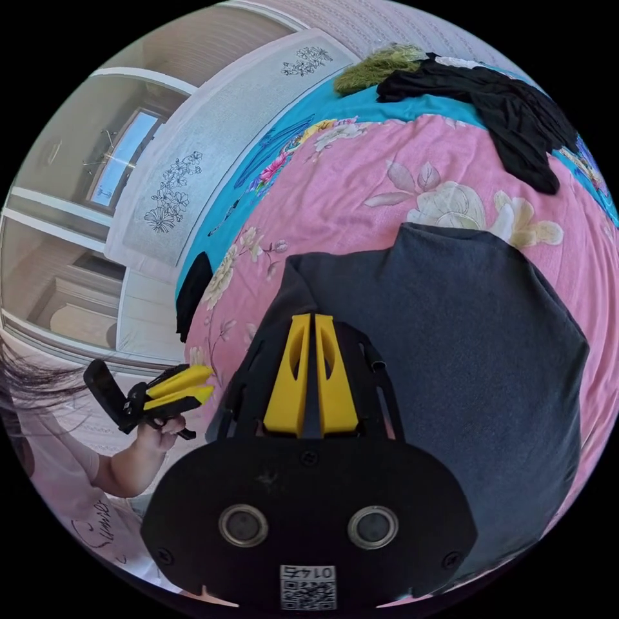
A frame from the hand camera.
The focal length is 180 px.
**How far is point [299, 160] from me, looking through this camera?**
32.6 cm

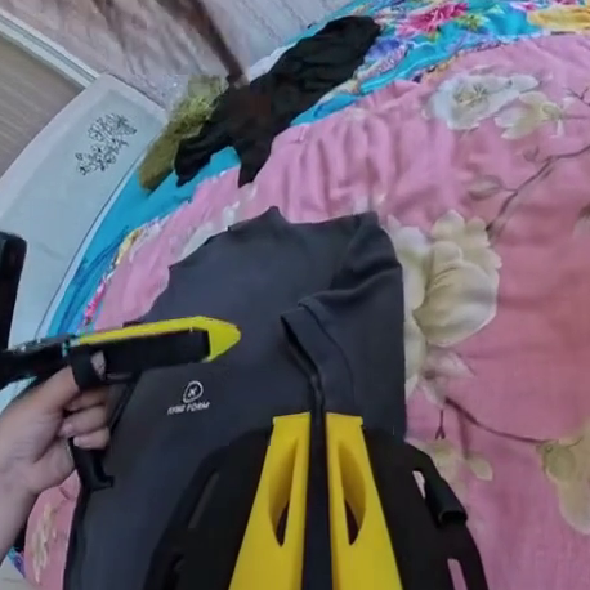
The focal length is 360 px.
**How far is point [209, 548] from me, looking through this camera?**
6.2 cm

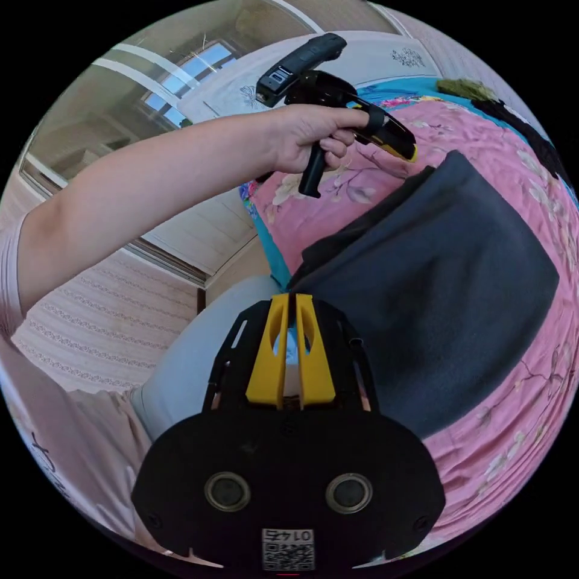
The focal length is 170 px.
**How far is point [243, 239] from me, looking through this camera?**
127.5 cm

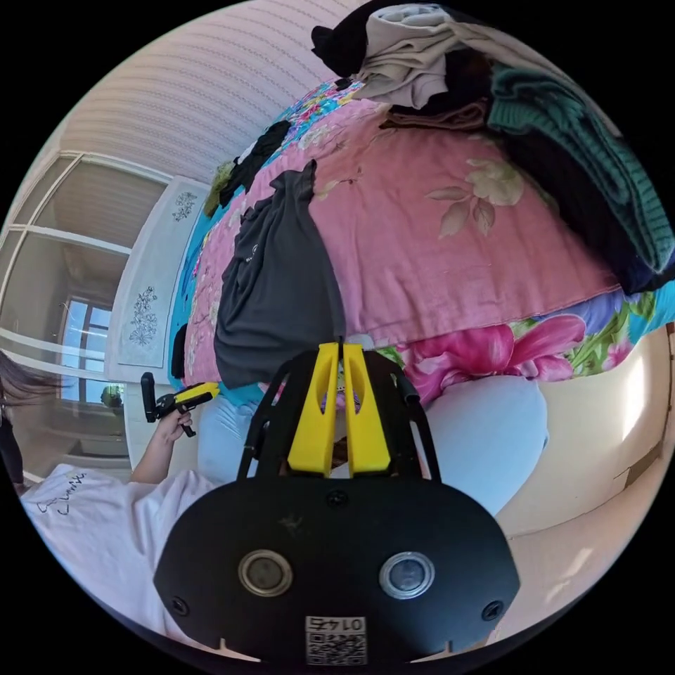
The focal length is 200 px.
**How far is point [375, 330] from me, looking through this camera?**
23.4 cm

